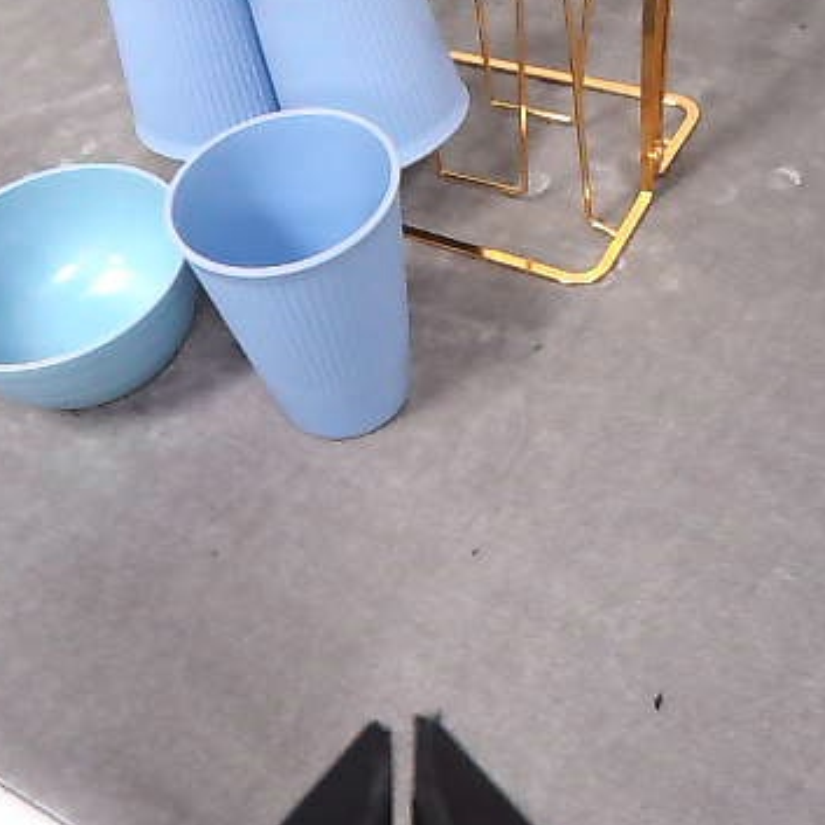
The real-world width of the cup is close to 3 inches.
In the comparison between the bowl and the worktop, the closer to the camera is the worktop.
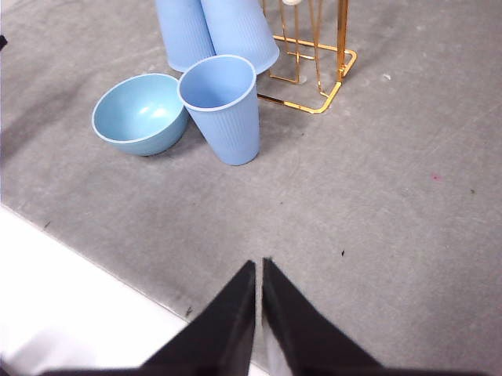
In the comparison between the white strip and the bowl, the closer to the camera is the white strip.
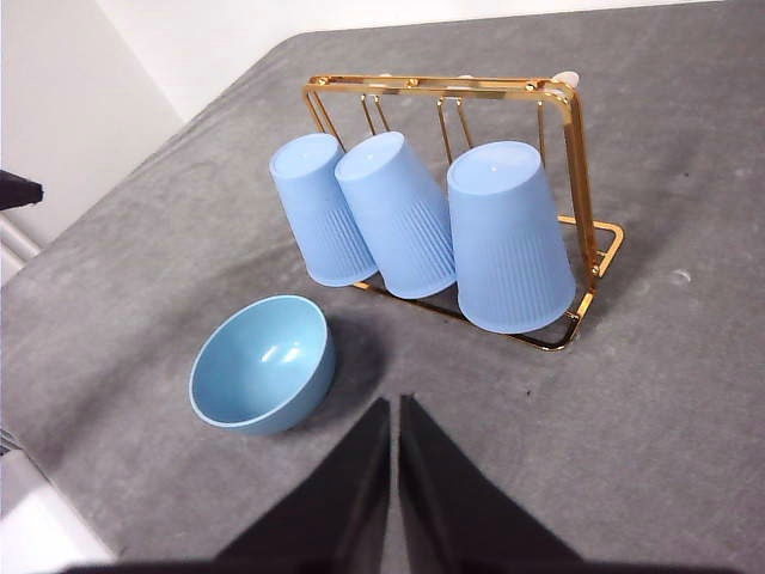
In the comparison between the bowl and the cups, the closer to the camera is the cups.
